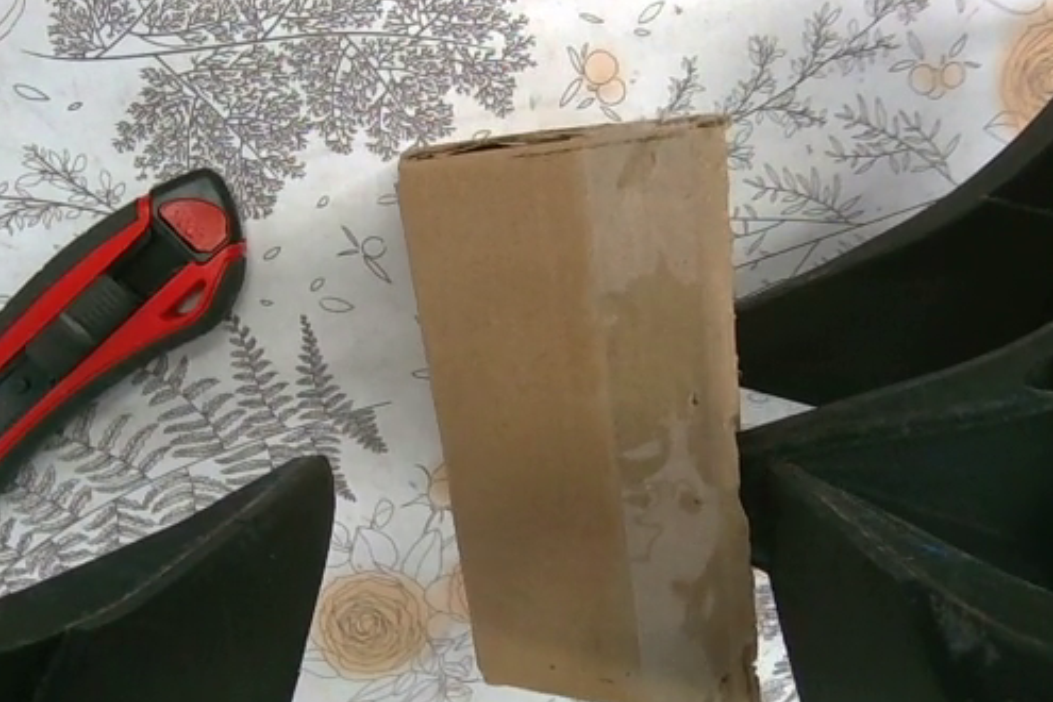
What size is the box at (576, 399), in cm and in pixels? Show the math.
Physical span ≈ 10.7 cm
Endpoints: (559, 130), (595, 701)
Span in pixels = √((595 - 559)² + (701 - 130)²) = 572 px
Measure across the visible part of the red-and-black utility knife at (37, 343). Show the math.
Physical span ≈ 3.2 cm
Endpoints: (6, 305), (84, 401)
Span in pixels = √((84 - 6)² + (401 - 305)²) = 124 px
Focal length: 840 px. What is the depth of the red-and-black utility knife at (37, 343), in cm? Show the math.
Distance = focal length × physical span / span in pixels = 840 × 3.2 / 124 = 21.7 cm
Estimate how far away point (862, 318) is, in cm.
20.6
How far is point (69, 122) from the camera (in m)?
0.228
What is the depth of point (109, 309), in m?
0.224
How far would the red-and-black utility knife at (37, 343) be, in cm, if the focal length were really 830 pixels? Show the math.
Distance = focal length × physical span / span in pixels = 830 × 3.2 / 124 = 21.4 cm
